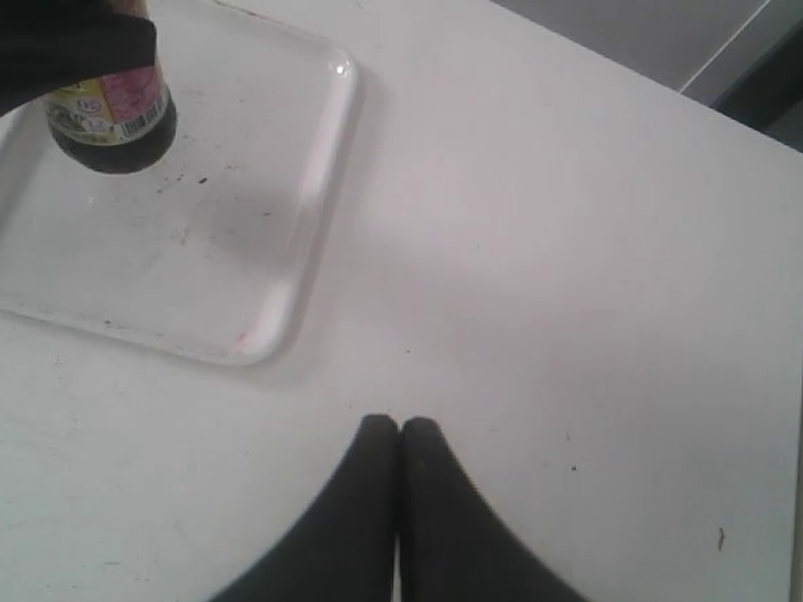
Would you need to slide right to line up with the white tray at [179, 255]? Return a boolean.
False
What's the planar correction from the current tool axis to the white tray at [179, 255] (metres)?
0.134 metres left, 0.051 metres down.
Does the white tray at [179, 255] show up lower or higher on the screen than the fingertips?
Higher.
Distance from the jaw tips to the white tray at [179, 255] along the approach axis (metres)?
0.299 metres.
